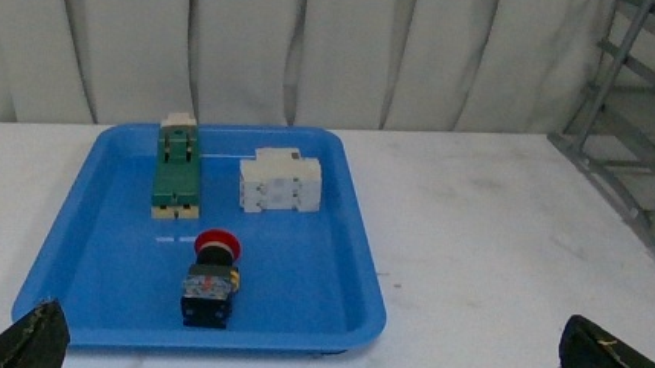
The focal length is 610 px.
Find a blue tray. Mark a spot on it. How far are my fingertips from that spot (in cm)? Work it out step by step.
Where the fingertips would meet: at (300, 309), depth ≈ 10.2 cm
Blue tray: at (113, 263), depth ≈ 52.4 cm
Ahead = object depth − fingertip depth = 52.4 − 10.2 = 42.2 cm
Right of the fingertips ≈ -12.3 cm
Down from the fingertips ≈ 4.9 cm
Straight-line distance = √(ahead² + right² + down²) = √(42.2² + (-12.3)² + 4.9²) = 44.2 cm
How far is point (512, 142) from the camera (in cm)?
73.5
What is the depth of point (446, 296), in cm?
49.7
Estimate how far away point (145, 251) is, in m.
0.540
